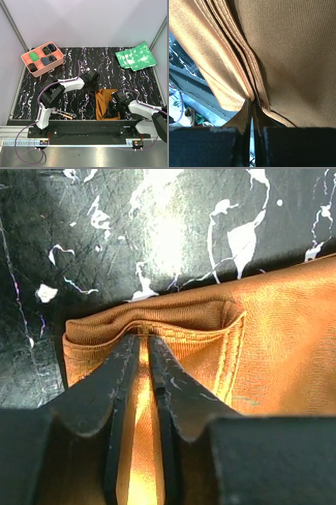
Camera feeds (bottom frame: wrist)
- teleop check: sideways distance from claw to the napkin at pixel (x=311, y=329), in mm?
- 83 millimetres right.
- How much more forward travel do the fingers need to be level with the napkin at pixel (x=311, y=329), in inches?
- 1.3 inches.
